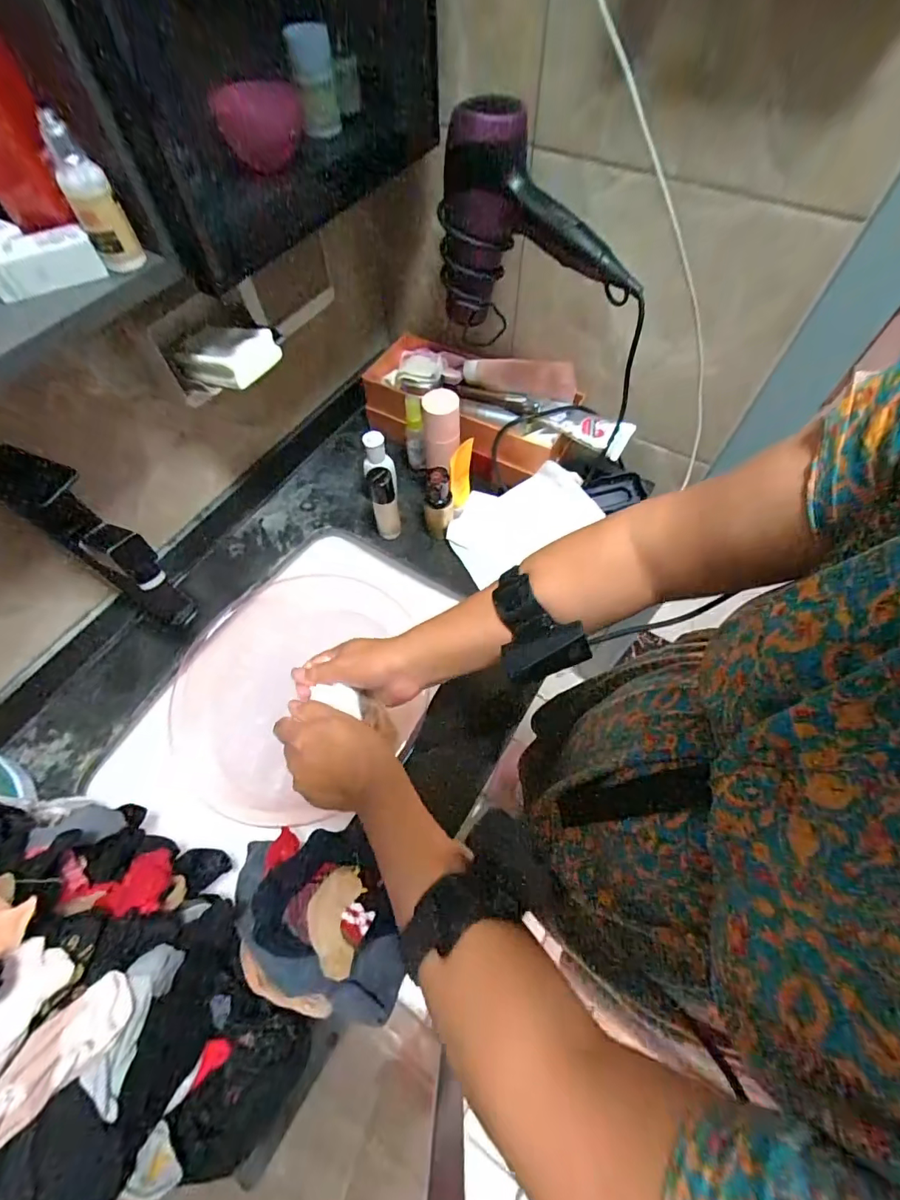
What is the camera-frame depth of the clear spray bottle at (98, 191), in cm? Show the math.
Edges: (42, 108), (132, 272)
Physical size across the line of sight ~ 13.0 cm
Size in pixels = sqrt((132 - 42)**2 + (272 - 108)**2) = 187 px
Focal length ~ 470 px
Depth = focal length * physical size / size in pixels = 470 * 13.0 / 187 = 32.7 cm
